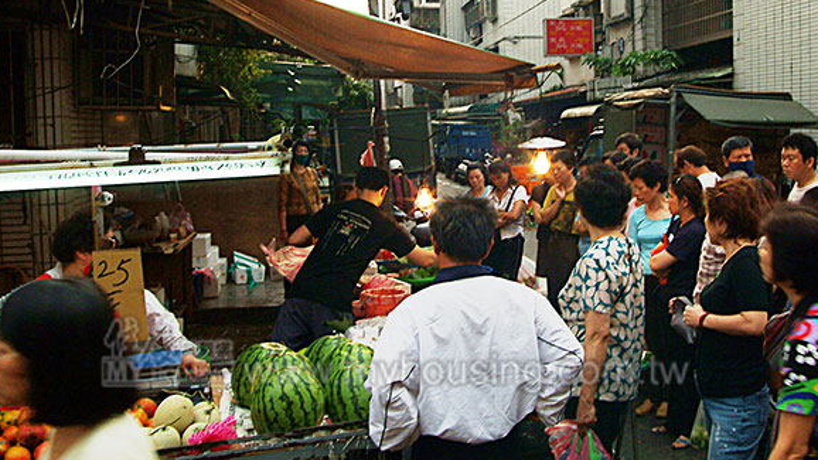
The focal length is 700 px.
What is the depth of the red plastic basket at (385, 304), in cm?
550.4
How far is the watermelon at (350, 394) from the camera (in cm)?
351.0
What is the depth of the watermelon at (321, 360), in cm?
381.4
